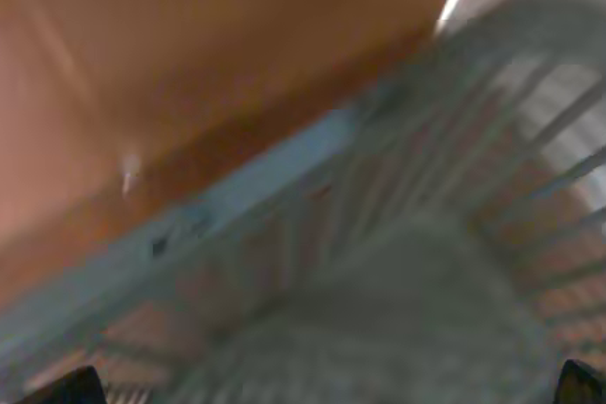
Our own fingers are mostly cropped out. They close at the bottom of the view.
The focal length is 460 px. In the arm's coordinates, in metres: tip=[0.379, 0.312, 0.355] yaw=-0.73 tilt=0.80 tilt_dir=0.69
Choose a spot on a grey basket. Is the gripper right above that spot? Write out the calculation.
Grey basket: pixel (234, 215)
Going straight down, the gripper lands at: (276, 384)
Error right in the image ≈ -0.028 m
Error up in the image ≈ 0.067 m
Image right, in the arm's axes = (cos(yaw), sin(yaw)) = (cos(-0.73), sin(-0.73)) = (0.745, -0.667)
Image up, in the arm's axes = (-sin(yaw), cos(yaw)) = (0.667, 0.745)
Move = error right · image right + error up · image up = -0.028 · (0.745, -0.667) + 0.067 · (0.667, 0.745) = (0.024, 0.069) m
Target = tip + move = (0.379, 0.312) + (0.024, 0.069) = (0.403, 0.381) m
Length of the move = √(0.024² + 0.069²) = 0.073 m
Lined up (within 0.02 m)? 0.073 ≥ 0.02, so no
